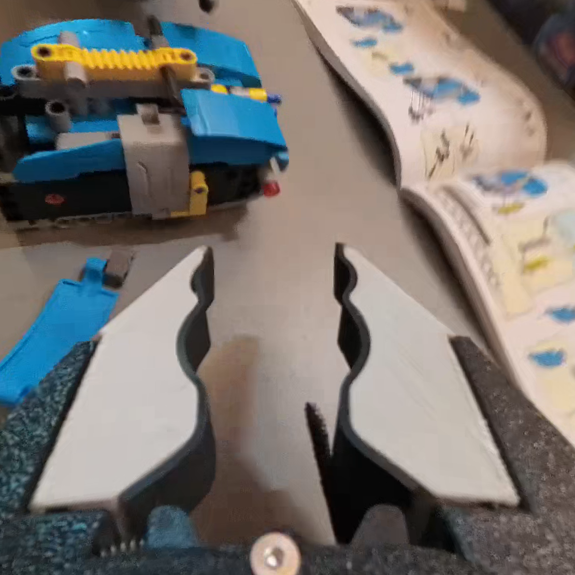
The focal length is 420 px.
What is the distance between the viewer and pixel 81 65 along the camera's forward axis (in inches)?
5.72

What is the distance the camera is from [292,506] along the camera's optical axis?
15.9 centimetres

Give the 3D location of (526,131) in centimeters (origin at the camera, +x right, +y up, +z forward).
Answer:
(15.9, 10.5, 28.4)

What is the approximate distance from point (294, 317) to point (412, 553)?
0.476 feet

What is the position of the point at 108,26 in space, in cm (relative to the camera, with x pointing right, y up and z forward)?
(-7.1, 10.3, 16.4)

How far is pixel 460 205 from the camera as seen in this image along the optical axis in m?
0.24

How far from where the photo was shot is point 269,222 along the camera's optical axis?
21.5 cm

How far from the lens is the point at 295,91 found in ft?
0.87

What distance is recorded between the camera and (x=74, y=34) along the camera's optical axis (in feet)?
0.52

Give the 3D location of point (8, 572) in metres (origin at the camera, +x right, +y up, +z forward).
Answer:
(-0.036, -0.037, 0.053)

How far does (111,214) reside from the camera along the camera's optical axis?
0.18 m

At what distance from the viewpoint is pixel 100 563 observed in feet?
0.17

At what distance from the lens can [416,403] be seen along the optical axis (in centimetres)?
7.7
